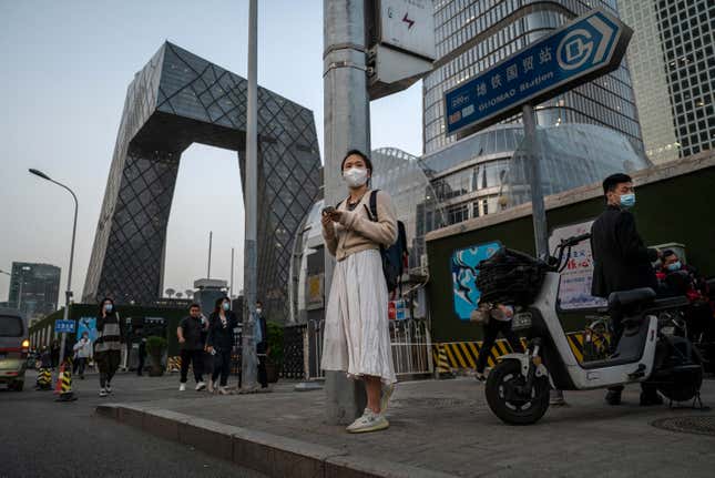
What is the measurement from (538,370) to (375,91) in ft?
8.99

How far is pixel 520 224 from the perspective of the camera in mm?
11141

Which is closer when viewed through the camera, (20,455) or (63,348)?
(20,455)

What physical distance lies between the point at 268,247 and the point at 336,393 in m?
75.2

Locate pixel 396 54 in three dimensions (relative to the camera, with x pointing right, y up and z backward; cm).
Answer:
(35, 168, -450)

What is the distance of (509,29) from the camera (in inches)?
3100

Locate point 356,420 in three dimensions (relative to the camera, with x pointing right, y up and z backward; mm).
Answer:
(-7, -1220, -3305)

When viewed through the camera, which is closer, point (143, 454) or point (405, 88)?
point (143, 454)

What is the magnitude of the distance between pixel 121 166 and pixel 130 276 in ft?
56.5

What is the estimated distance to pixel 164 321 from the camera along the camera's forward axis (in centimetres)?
4403

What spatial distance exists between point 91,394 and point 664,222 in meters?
11.6

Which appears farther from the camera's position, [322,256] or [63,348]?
[322,256]

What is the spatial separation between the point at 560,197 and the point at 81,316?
4631 centimetres

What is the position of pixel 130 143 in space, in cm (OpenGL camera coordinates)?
(-3474, 1457, -7531)

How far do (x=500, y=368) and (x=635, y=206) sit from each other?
22.9 ft

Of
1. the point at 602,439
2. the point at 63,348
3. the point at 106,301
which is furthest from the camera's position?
the point at 63,348

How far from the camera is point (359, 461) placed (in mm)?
2281

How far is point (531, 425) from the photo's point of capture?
3.30 m

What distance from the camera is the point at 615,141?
38.1m

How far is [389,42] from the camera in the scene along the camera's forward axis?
4434 millimetres

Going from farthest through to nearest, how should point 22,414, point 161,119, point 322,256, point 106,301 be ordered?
1. point 161,119
2. point 322,256
3. point 106,301
4. point 22,414

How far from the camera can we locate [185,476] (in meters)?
2.82

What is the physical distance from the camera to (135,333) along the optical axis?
3509 centimetres
